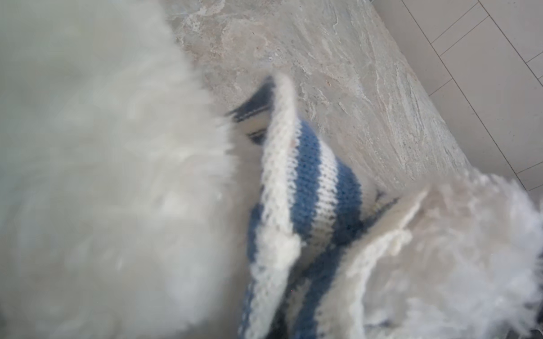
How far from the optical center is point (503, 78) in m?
0.589

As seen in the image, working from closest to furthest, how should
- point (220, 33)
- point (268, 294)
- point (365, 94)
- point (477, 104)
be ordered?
point (268, 294)
point (220, 33)
point (365, 94)
point (477, 104)

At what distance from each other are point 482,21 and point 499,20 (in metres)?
0.032

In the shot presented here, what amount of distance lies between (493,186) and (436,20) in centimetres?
75.7

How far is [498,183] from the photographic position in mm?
80

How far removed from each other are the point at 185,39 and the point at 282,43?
0.500ft

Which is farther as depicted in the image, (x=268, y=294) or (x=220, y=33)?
(x=220, y=33)

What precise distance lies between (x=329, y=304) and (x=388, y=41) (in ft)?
2.330

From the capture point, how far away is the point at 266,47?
16.03 inches

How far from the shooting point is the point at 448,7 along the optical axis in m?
0.646

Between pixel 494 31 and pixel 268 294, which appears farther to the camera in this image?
pixel 494 31

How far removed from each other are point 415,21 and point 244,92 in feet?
1.951

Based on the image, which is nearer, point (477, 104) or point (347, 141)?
point (347, 141)

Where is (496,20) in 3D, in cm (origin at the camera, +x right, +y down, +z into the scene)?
(47.6, -29.4, 58.0)

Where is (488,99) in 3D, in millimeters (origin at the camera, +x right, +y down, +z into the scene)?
(477, -144, 616)

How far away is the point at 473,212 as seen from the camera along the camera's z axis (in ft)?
0.247

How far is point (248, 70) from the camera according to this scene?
0.366 m

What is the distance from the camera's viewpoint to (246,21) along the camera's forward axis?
40.9cm

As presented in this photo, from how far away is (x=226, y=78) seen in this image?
13.40 inches

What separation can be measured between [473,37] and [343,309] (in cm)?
76.1

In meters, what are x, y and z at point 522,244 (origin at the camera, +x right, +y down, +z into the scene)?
(0.066, 0.018, 0.075)

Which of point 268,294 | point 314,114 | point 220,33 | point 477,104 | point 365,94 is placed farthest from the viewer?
point 477,104

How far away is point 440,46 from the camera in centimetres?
67.2
